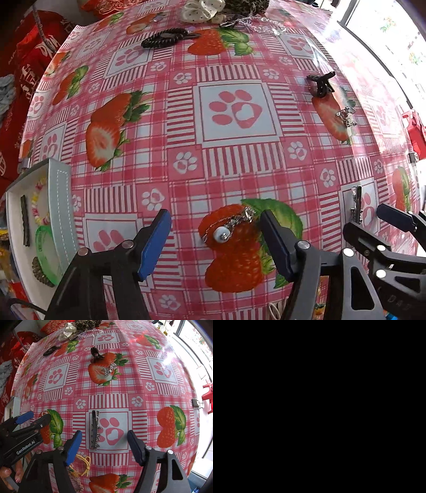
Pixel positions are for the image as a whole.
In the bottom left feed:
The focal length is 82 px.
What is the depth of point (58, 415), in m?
0.146
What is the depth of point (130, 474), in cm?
11.0
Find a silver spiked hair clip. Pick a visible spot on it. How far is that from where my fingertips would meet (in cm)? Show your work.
Where the fingertips would meet: at (104, 433), depth ≈ 12.9 cm
Silver spiked hair clip: at (95, 430), depth ≈ 12.5 cm
Ahead = object depth − fingertip depth = 12.5 − 12.9 = -0.4 cm
Right of the fingertips ≈ -1.6 cm
Down from the fingertips ≈ -0.6 cm
Distance = √(ahead² + right² + down²) = √((-0.4)² + (-1.6)² + (-0.6)²) = 1.8 cm
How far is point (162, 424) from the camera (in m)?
0.117
